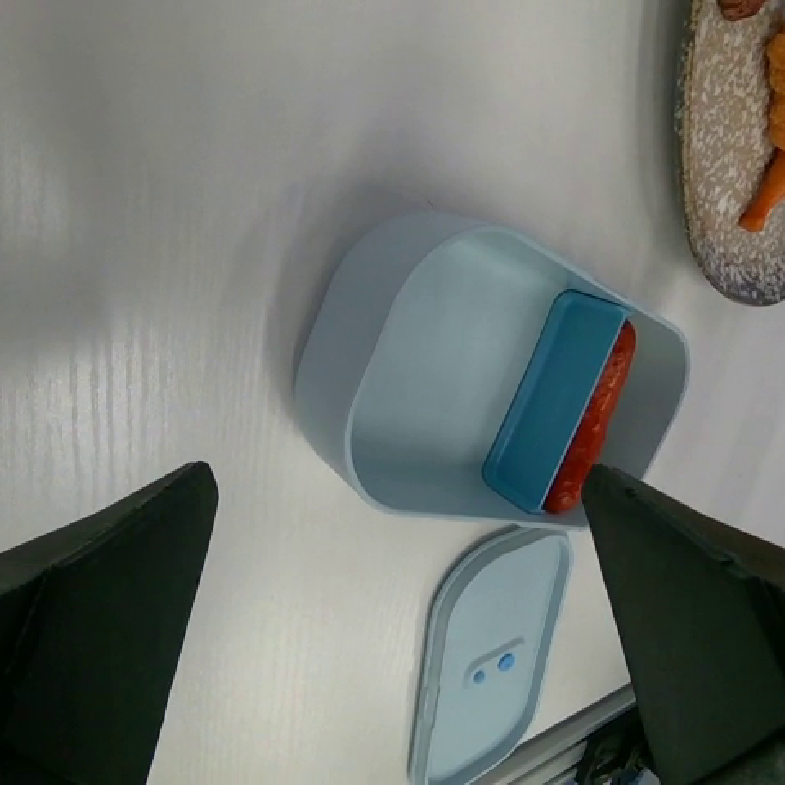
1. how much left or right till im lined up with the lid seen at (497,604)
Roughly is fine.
49 mm right or so.
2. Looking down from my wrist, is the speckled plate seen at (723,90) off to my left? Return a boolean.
False
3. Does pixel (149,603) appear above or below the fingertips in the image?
Pixel (149,603) appears below the fingertips in the image.
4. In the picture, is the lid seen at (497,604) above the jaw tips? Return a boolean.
False.
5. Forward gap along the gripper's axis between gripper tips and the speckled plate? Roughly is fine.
Estimated 216 mm.
